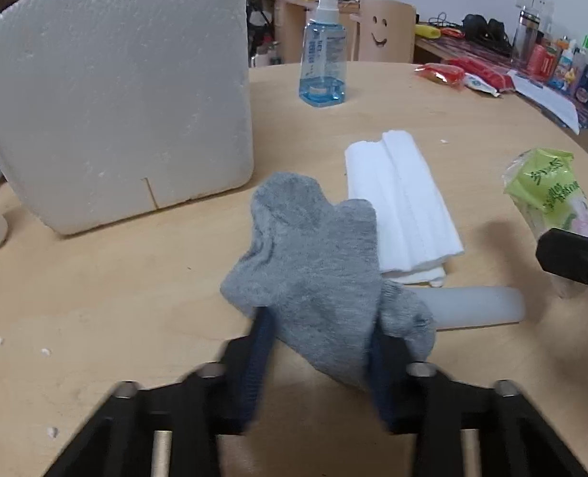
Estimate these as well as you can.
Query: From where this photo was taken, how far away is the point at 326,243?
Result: About 13.9 centimetres.
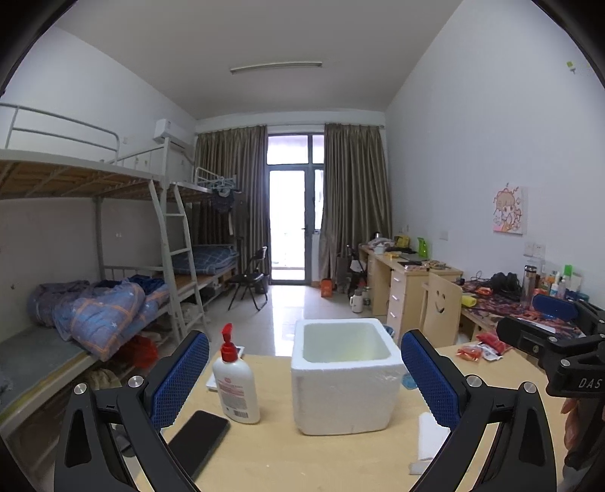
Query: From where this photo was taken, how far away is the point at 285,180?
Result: About 378.5 centimetres.
